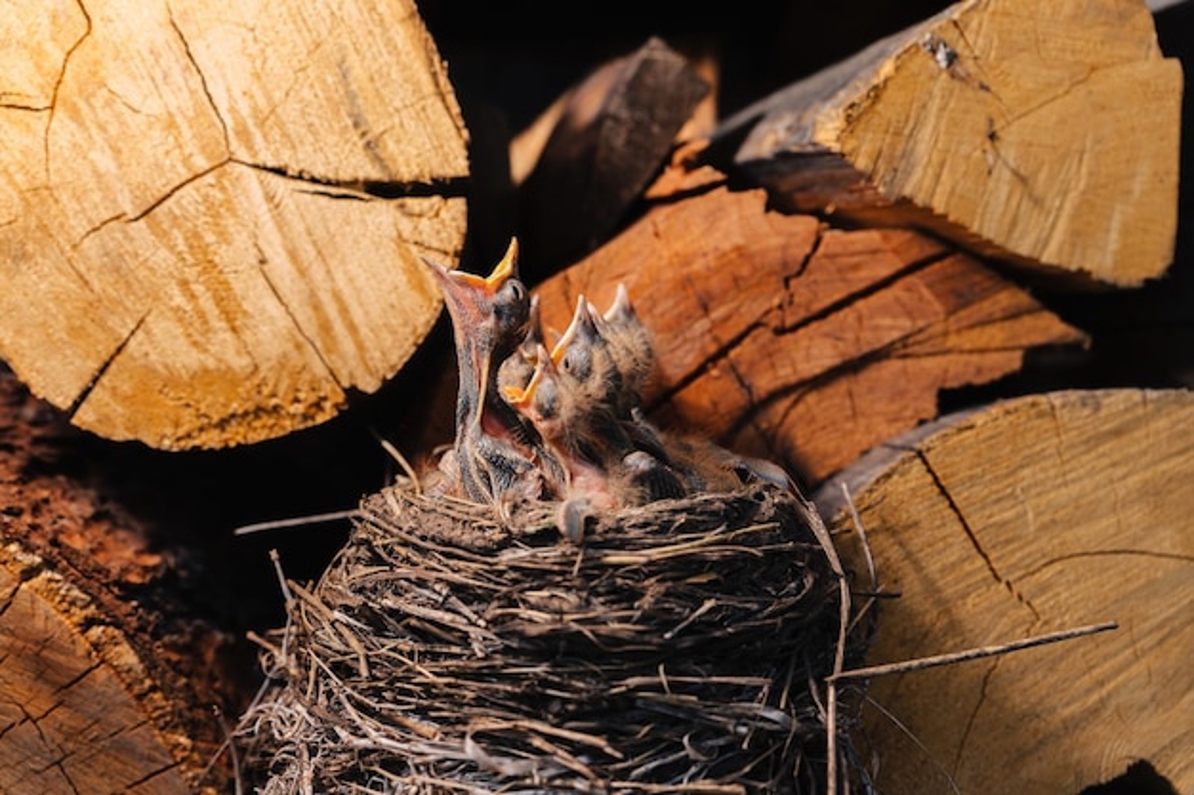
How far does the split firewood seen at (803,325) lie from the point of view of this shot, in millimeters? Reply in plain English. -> Roughly 439 mm from the viewpoint.
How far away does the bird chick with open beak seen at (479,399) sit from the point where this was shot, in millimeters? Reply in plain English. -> Roughly 401 mm.
